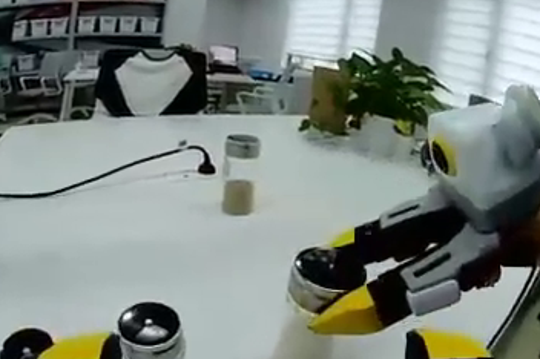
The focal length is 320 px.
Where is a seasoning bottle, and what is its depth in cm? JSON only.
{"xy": [241, 166], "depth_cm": 49.4}
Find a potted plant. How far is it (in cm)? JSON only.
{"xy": [395, 98], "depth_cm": 95.0}
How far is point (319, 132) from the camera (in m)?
1.172
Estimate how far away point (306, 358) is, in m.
0.231
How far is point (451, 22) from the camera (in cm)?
206.6
